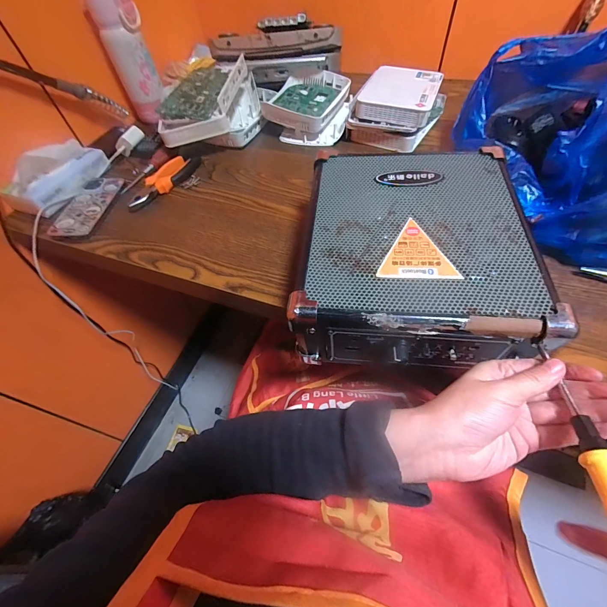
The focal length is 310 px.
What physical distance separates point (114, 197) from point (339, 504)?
20.97 inches

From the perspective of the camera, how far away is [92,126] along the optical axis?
56.4cm

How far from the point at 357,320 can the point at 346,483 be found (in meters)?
0.119

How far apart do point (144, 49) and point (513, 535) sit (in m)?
0.819

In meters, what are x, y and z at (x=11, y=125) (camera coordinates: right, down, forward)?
(-0.459, -0.279, 0.484)

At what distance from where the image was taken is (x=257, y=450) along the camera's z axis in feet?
0.818

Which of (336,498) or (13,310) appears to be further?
(13,310)

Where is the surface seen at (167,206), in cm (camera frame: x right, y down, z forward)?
(-21.7, -15.4, 49.1)

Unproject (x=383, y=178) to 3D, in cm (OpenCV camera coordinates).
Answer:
(8.9, -13.8, 34.0)

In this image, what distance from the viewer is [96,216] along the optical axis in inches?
18.77

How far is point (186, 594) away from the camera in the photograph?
147 millimetres

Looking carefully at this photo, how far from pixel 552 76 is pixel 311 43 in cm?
41.3

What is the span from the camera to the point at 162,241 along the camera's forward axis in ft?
1.484

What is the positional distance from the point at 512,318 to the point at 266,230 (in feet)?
1.058

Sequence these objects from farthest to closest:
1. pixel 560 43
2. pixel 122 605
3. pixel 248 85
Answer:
pixel 248 85 > pixel 560 43 > pixel 122 605

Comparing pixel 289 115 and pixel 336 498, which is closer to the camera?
pixel 336 498

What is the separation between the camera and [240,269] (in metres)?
0.408

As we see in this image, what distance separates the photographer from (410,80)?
53.4 cm

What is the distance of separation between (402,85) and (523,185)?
278 mm

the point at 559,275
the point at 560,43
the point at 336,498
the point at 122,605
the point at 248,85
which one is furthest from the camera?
the point at 248,85

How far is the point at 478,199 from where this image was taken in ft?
1.016

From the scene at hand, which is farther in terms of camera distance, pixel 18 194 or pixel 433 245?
pixel 18 194

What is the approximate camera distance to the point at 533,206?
396 mm
